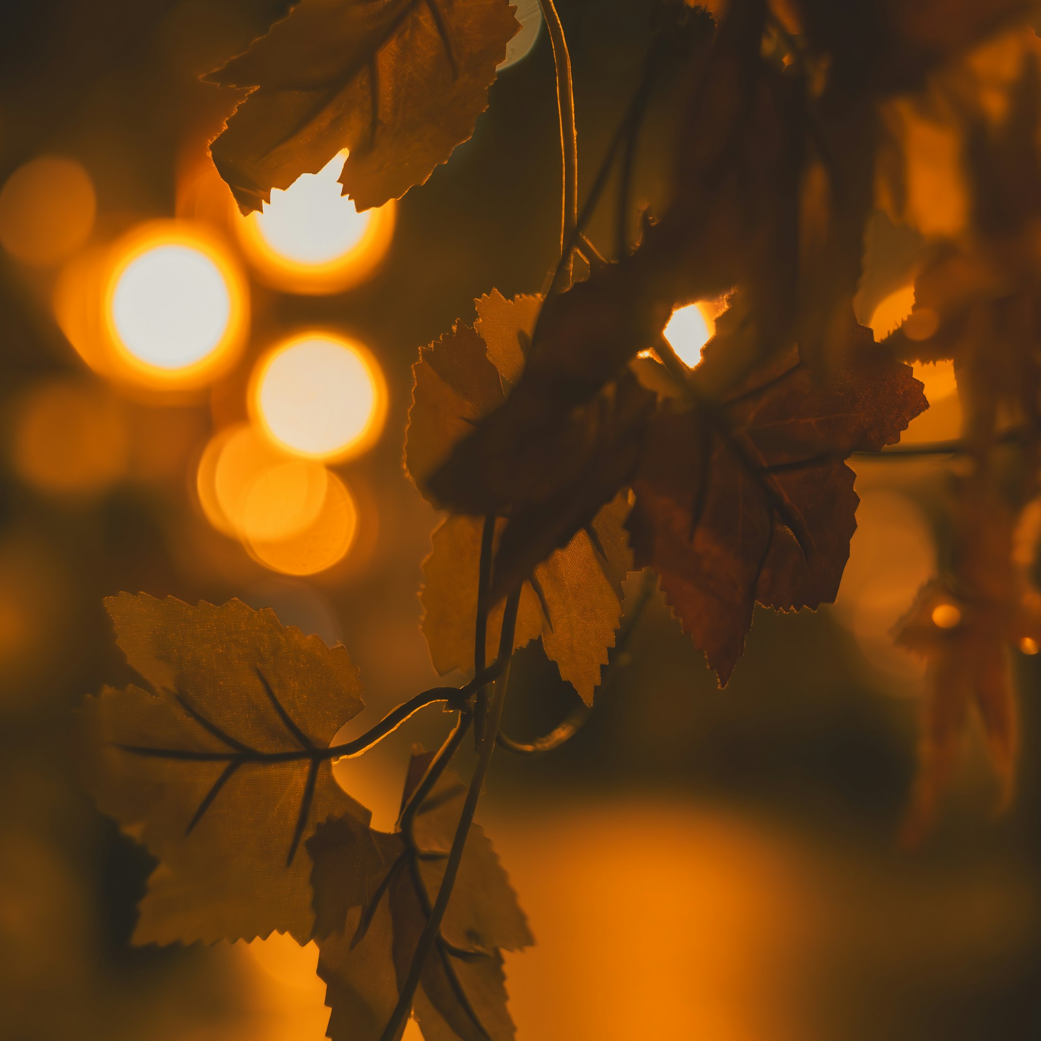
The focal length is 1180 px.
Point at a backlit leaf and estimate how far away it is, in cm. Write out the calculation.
Position in the image: (222, 763)
Endpoints: (207, 604), (233, 937)
Apparent size = √((233 - 207)² + (937 - 604)²) = 334 px
Actual size ≈ 6.2 cm
Distance = focal length × actual size / apparent size = 1180 × 6.2 / 334 = 21.9 cm
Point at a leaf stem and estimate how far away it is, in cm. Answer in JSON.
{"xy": [560, 99], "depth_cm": 22.9}
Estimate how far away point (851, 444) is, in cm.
21.3
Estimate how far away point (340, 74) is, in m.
0.235
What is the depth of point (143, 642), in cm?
21.4
